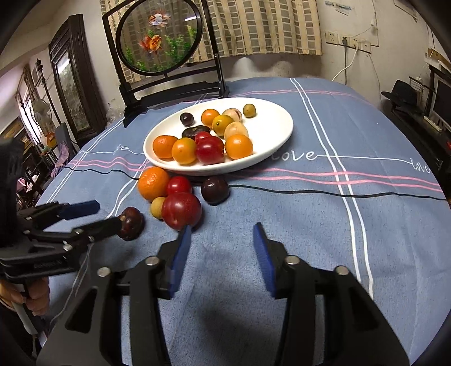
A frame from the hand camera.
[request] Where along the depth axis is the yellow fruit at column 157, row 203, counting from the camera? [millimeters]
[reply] 186
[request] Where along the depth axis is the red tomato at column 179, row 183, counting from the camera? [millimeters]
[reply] 196
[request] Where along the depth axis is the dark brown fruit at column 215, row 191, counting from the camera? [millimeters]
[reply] 185
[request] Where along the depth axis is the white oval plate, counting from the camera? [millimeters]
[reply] 279
